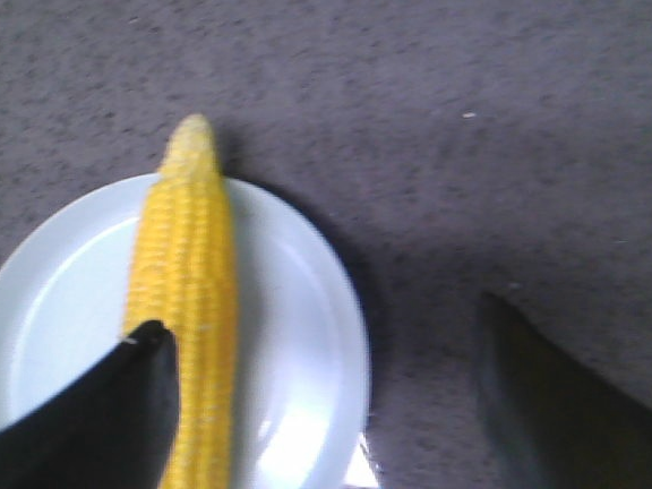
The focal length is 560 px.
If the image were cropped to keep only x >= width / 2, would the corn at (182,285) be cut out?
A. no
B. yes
B
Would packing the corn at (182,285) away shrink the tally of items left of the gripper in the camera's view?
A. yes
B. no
A
